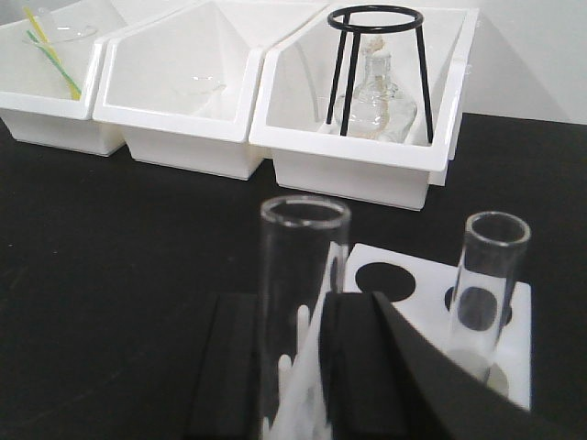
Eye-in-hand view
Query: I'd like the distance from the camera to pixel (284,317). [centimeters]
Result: 10.2 centimeters
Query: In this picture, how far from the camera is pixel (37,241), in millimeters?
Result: 363 millimeters
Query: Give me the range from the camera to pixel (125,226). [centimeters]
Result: 37.5 centimeters
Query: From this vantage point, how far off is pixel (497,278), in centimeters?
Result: 12.2 centimeters
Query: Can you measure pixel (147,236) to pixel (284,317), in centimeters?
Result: 28.7 centimeters
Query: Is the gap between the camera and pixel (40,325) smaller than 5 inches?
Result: no
